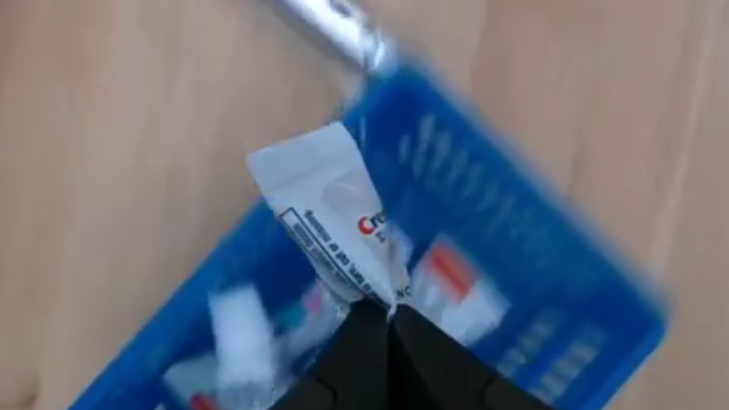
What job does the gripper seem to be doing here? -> Moving a small white tube or packet
Tell me the distance from the viewpoint to the spot at (x=613, y=236). Tell me briefly. -> 9 inches, roughly.
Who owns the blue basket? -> I can't tell from the photo who owns it.
Looking at this photo, what's the depth of the blue tray at (x=539, y=248)? Tell me briefly. -> It's roughly 7 inches from the lens.
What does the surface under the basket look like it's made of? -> Light-coloured wood
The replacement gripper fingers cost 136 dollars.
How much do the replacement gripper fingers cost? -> The replacement gripper fingers cost 136 dollars.
Please identify which of the spot at (x=290, y=72) and the spot at (x=471, y=175) is nearest the camera. Tell me briefly. -> The spot at (x=471, y=175) is nearer the lens.
